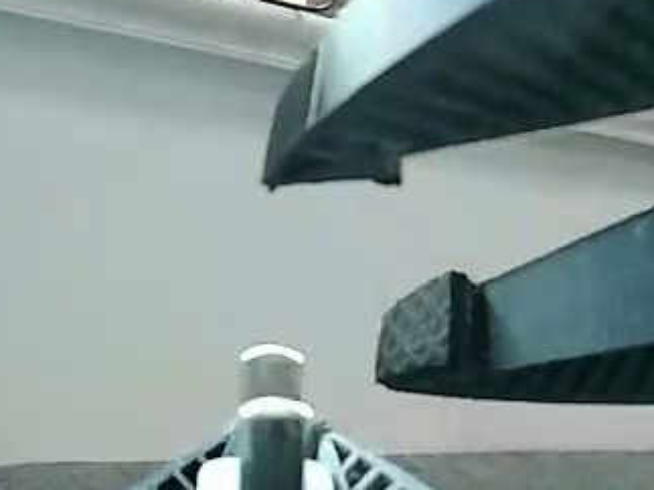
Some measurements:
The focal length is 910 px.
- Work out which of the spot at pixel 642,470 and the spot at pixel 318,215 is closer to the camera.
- The spot at pixel 318,215, I think.
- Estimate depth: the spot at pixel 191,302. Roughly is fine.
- 517 mm from the camera.
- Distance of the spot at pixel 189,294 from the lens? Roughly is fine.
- Roughly 515 mm.
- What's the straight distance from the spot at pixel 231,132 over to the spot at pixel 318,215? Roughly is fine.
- My estimate is 74 mm.
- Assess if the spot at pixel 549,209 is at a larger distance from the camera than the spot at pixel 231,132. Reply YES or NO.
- YES
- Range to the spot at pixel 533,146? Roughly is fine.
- Close to 575 mm.
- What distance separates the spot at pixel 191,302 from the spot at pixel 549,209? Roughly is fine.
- Around 241 mm.
